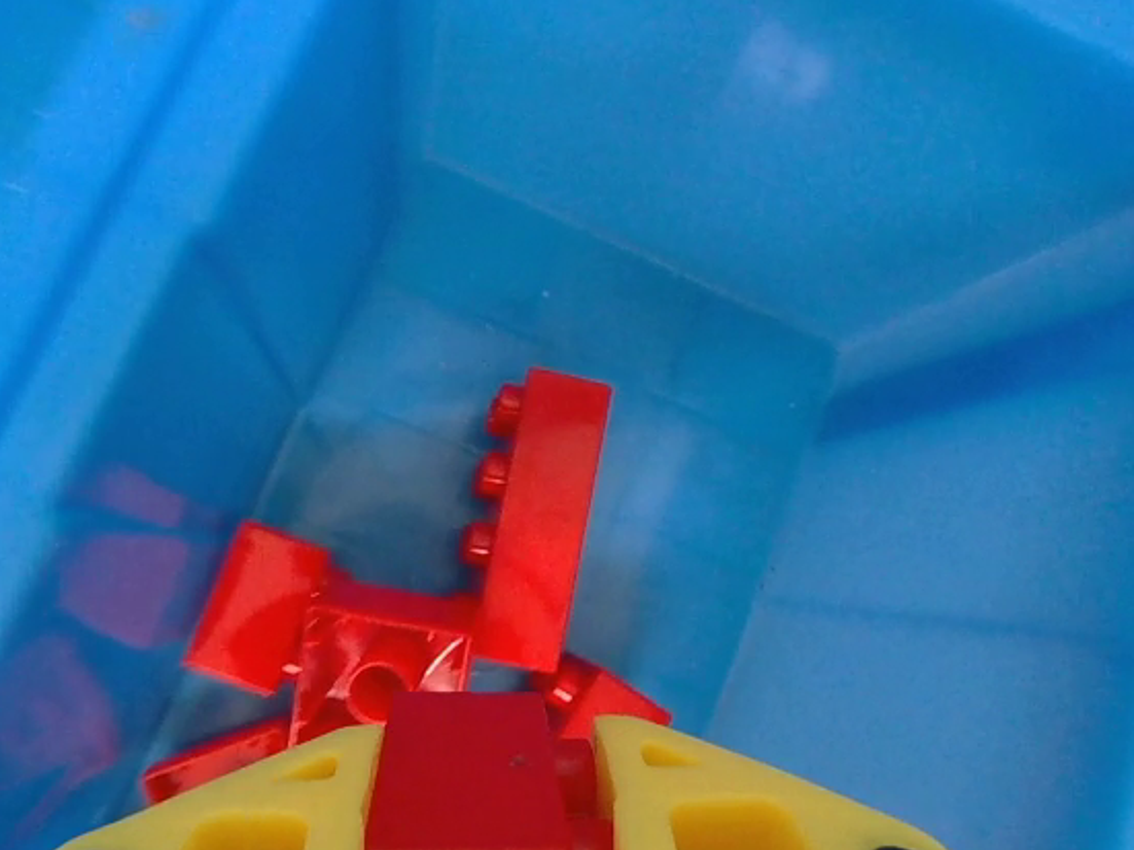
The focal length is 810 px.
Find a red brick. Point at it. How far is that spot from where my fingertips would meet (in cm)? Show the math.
Where the fingertips would meet: pixel (487, 766), depth ~ 9.3 cm
Red brick: pixel (466, 811), depth ~ 7.0 cm
Forward = object depth - fingertip depth = 7.0 - 9.3 = -2.3 cm
Right of the fingertips ~ -0.2 cm
Down from the fingertips ~ -0.5 cm
Straight-line distance = sqrt(forward**2 + right**2 + down**2) = sqrt((-2.3)**2 + (-0.2)**2 + (-0.5)**2) = 2.4 cm
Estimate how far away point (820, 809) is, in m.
0.069
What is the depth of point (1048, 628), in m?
0.130
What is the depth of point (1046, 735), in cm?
12.3
